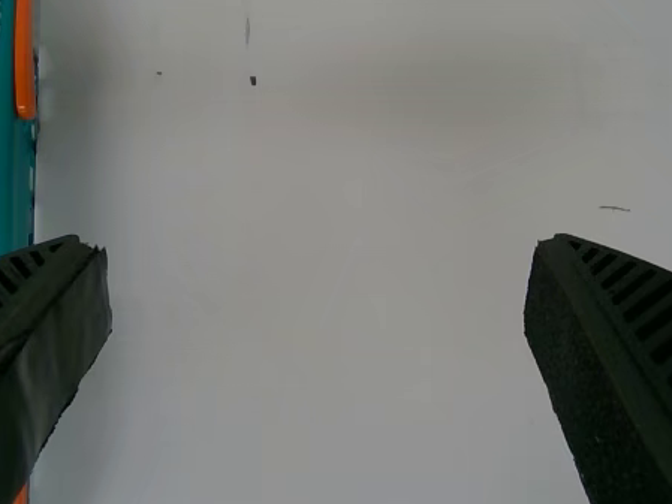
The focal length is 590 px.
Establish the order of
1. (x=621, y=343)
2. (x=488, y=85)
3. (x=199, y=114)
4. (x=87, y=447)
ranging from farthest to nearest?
1. (x=488, y=85)
2. (x=199, y=114)
3. (x=87, y=447)
4. (x=621, y=343)

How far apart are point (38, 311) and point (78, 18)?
0.33 meters

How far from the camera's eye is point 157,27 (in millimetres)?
365

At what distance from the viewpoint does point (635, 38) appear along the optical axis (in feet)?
1.36

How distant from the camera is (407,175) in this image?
373mm

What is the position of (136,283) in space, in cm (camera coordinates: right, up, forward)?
(-11.4, -1.7, 34.1)

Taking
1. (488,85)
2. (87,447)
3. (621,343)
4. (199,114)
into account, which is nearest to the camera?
(621,343)

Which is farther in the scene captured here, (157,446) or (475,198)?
(475,198)

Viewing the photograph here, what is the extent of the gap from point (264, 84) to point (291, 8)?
0.193 ft

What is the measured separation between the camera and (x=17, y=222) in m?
0.29

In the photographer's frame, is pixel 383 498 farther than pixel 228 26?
No

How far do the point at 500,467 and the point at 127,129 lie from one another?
0.30 m

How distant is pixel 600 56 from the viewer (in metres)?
0.41

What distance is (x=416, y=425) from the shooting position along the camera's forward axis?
351 mm

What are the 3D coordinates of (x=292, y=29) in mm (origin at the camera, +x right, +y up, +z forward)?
(-29, 148, 377)

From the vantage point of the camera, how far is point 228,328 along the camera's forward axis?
0.34m

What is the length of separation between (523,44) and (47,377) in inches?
15.39

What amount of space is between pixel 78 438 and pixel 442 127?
28.2 cm

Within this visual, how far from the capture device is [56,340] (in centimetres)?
9.7

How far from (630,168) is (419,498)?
0.26m

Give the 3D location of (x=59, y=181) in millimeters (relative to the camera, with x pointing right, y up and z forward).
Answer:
(-161, 41, 343)

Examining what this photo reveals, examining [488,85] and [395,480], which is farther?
[488,85]

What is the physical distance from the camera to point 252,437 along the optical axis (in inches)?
13.28
